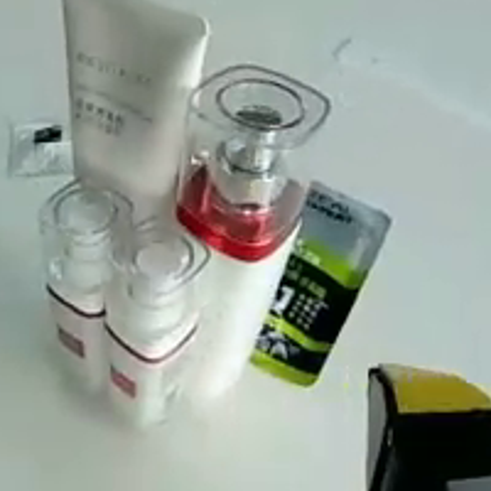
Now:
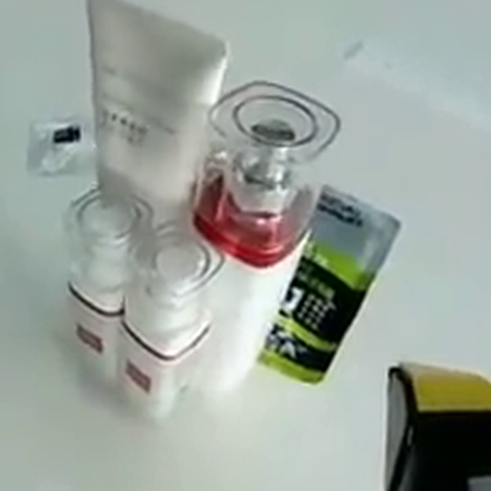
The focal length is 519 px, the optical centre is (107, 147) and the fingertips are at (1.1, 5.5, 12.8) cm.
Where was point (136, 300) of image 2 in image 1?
[117, 300]
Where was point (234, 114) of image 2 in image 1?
[217, 98]
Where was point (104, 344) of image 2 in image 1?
[86, 348]
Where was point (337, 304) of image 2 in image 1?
[329, 303]
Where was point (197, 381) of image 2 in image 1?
[185, 386]
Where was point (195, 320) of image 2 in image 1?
[180, 319]
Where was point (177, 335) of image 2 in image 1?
[162, 336]
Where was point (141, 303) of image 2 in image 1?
[123, 303]
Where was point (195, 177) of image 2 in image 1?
[177, 168]
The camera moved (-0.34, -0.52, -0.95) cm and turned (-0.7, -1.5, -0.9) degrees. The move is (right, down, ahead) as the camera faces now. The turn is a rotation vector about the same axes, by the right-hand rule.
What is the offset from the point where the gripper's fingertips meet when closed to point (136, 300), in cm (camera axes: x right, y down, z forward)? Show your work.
Same point in image 1: (117, 300)
Lens distortion: small
With the camera's turn undone = (117, 300) rotated by (0.7, 1.5, 0.9) degrees = (128, 293)
Shift in x = 128 − 136 = -8 px, too small to triangulate
Depth ≈ 17.5 cm
Right of the camera ≈ 1.0 cm
Down from the camera ≈ 5.4 cm
Offset = (right, down, depth) − fingertips = (1.0, 5.4, 17.5) − (1.1, 5.5, 12.8) = (-0.1, -0.1, 4.7) cm
Between the fingers? no
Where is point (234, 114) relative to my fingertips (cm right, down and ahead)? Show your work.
Same point in image 1: (217, 98)
Lens distortion: small
With the camera's turn undone = (217, 98) rotated by (0.7, 1.5, 0.9) degrees = (232, 93)
Shift in y = 93 − 114 = -21 px
Pixels from centre = 93 − 147 = -54 px
Depth = (focal length × move down − pixels from centre × move ahead) / shift = (519 × (-0.52) − (-54) × (-0.95)) / (-21) = (-269.88 − 51.3) / (-21) = -321.18 / (-21) = 15.3 cm
Right of the camera = (x − centre x) × depth / focal length = (234 − 107) × 15.3 / 519 = 3.7 cm
Down from the camera = (y − centre y) × depth / focal length = (114 − 147) × 15.3 / 519 = -1.0 cm
Offset = (right, down, depth) − fingertips = (3.7, -1.0, 15.3) − (1.1, 5.5, 12.8) = (2.6, -6.5, 2.5) cm
Between the fingers? no
